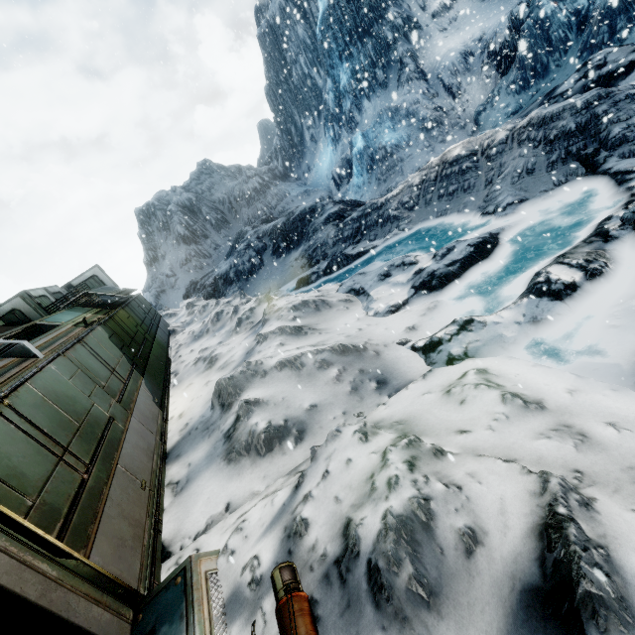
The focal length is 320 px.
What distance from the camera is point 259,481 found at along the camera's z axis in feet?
15.8

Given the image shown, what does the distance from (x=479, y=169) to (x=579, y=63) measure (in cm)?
1226

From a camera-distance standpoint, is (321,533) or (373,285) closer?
(321,533)

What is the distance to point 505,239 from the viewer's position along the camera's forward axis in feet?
26.5

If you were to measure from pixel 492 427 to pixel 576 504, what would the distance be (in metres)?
1.27

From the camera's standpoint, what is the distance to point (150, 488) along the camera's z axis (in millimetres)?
5270

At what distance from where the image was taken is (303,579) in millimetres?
2959

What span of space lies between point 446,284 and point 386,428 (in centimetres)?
473

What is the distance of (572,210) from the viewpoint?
7.71m

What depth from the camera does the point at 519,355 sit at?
511 cm

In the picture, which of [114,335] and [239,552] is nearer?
[239,552]

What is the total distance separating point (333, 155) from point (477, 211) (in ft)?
95.0

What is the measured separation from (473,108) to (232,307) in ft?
68.5

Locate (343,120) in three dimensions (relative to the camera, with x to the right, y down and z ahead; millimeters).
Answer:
(2601, -19482, 31406)

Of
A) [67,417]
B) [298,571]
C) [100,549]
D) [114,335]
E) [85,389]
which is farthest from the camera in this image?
[114,335]

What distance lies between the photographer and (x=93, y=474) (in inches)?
171

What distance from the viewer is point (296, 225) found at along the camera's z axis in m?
19.4

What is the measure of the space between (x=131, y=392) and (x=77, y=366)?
61.1 inches

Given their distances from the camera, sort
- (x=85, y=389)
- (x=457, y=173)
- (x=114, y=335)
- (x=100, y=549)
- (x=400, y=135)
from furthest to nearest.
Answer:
(x=400, y=135)
(x=457, y=173)
(x=114, y=335)
(x=85, y=389)
(x=100, y=549)

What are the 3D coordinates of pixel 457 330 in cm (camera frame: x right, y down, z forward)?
(257, 24, 580)

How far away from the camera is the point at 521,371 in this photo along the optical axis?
15.2 ft

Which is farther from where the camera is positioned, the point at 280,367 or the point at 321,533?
the point at 280,367

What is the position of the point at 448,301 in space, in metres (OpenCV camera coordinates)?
(3.05, -0.38, 7.36)
